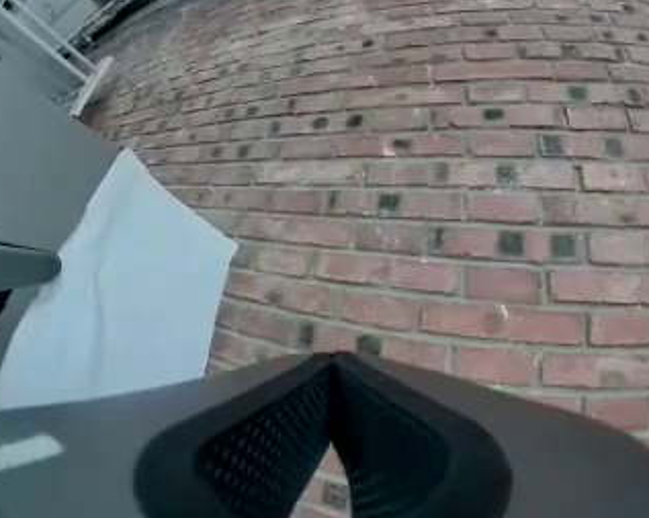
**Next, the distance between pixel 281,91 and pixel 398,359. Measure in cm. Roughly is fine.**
63cm

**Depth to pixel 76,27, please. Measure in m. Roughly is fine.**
1.37m

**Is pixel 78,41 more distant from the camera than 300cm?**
no

